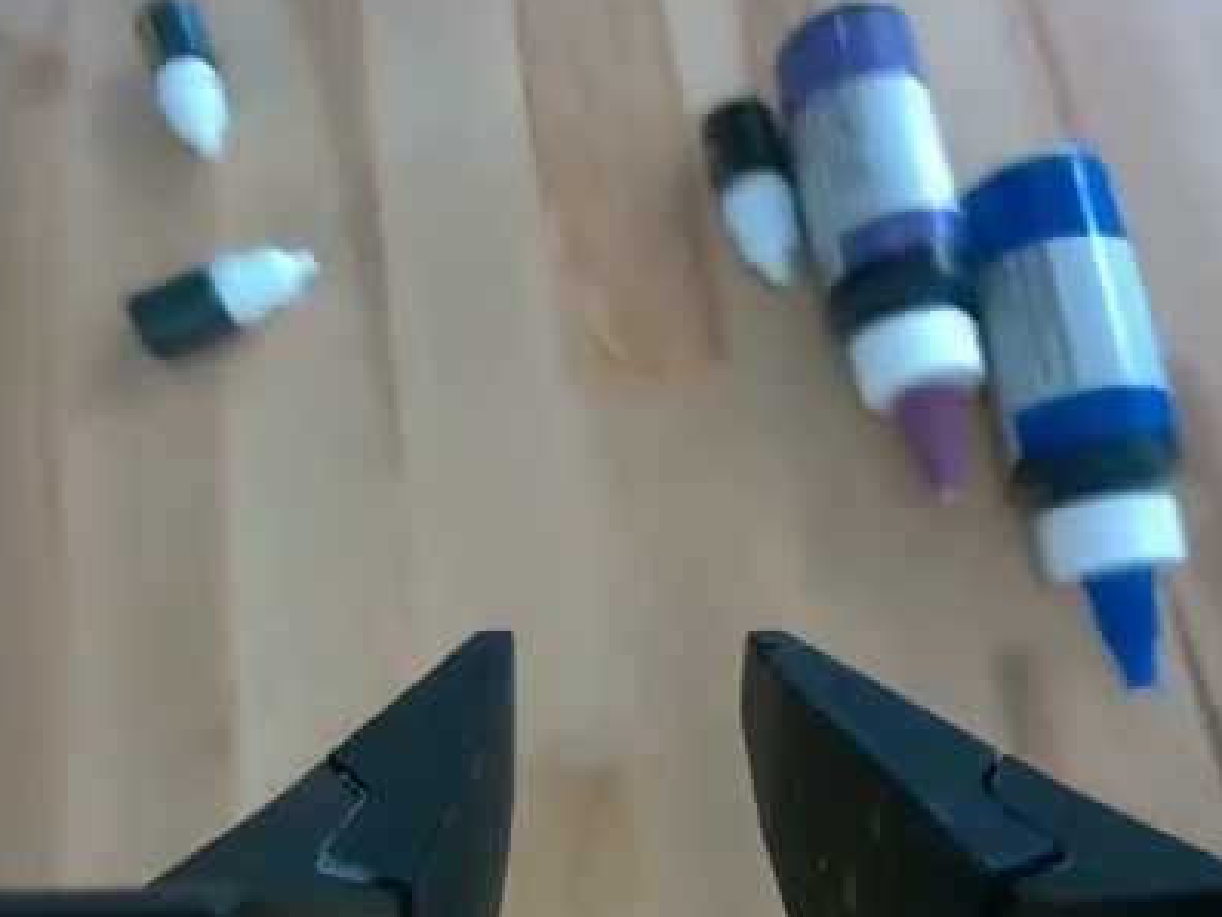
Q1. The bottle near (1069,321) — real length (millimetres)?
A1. 122 mm

